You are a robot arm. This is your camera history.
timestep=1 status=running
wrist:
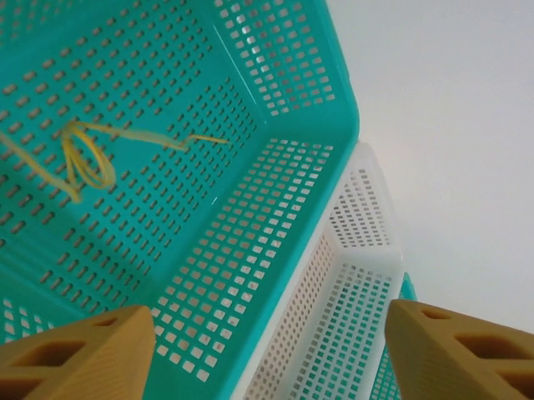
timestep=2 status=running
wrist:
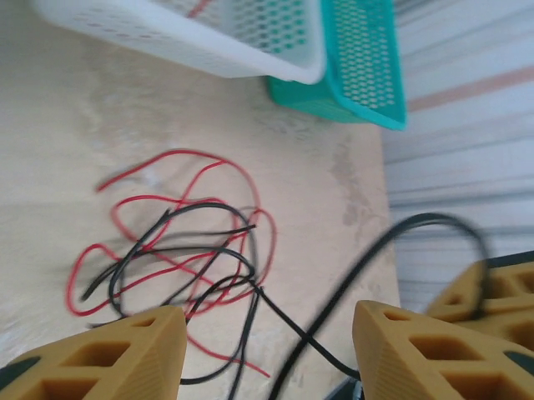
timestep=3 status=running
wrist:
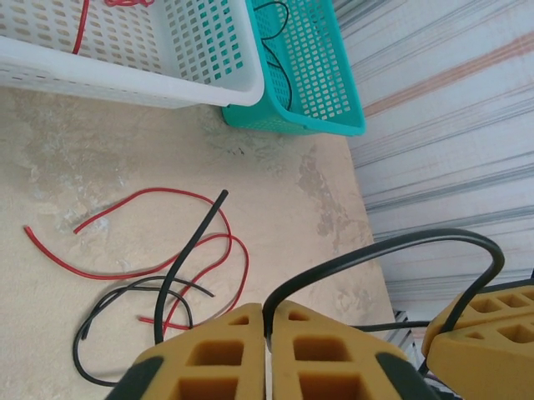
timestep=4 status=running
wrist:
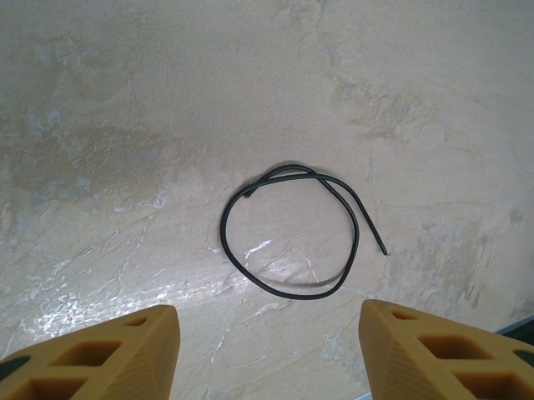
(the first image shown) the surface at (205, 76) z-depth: 316 mm.
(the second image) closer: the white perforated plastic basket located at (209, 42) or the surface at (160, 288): The white perforated plastic basket located at (209, 42).
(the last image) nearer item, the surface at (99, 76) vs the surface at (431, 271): The surface at (99, 76).
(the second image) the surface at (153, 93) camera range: 298 mm.
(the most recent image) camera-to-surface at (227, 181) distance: 191 mm.
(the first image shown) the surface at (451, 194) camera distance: 475 mm.
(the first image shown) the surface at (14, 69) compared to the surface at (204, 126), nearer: The surface at (14, 69).
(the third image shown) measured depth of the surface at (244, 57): 337 mm.
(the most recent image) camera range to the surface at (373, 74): 230 mm.
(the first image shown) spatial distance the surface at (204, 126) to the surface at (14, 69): 155 mm.
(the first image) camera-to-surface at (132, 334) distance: 83 mm.
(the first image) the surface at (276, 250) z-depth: 282 mm.
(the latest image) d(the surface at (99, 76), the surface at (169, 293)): 119 mm.
